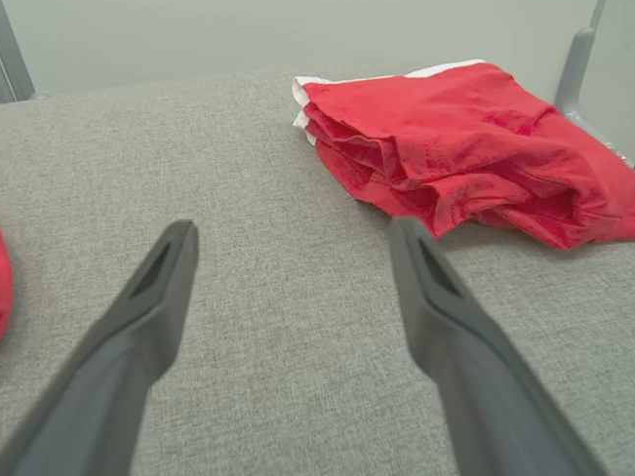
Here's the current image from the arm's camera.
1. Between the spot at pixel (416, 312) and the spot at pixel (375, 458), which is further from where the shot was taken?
spot at pixel (375, 458)
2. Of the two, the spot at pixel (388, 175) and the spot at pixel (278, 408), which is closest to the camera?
spot at pixel (278, 408)
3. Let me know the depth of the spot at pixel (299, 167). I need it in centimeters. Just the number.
29.9
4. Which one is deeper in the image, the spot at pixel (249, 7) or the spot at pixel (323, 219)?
spot at pixel (249, 7)
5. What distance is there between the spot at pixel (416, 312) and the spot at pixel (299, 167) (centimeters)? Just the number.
22.0
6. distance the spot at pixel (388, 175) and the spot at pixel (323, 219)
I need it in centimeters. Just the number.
4.8
